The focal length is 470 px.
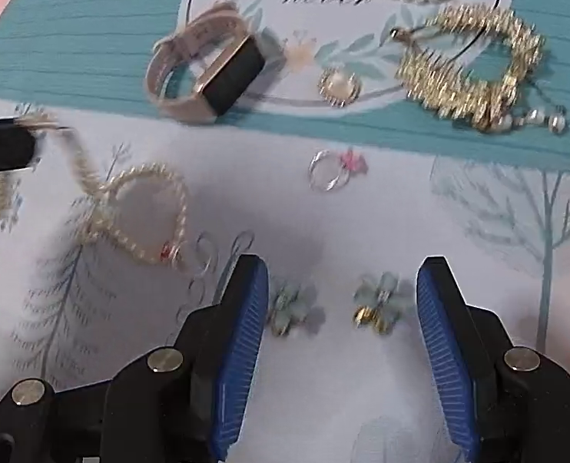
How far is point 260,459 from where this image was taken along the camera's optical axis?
172mm

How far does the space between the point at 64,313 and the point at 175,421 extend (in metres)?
0.175

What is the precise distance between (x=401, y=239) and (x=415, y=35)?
0.109m

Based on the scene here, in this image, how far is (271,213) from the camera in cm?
20.6

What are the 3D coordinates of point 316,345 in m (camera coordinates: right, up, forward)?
(0.012, -0.045, 0.181)

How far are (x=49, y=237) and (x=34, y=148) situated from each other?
0.233 feet

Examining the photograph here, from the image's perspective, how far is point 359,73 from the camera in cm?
21.8

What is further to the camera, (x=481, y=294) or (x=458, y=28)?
(x=458, y=28)

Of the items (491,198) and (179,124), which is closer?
(491,198)

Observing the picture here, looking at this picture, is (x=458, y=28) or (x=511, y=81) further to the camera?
(x=458, y=28)

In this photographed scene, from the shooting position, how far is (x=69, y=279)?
0.227 m

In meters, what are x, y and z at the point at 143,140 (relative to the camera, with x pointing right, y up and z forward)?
(-0.077, 0.047, 0.243)

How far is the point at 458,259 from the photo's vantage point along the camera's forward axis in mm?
175

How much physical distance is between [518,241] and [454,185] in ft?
0.118

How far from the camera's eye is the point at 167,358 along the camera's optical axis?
0.274ft

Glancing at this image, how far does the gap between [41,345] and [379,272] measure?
0.174 meters

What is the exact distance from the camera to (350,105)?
0.213 metres

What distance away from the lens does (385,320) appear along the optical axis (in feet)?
0.579

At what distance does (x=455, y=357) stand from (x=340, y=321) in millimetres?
101

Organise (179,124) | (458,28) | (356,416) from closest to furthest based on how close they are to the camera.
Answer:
(356,416) < (458,28) < (179,124)

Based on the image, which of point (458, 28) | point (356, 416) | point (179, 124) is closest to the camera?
point (356, 416)

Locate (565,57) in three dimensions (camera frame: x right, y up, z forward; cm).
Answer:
(13.6, 8.1, 18.8)

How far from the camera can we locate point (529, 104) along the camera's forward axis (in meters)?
0.187
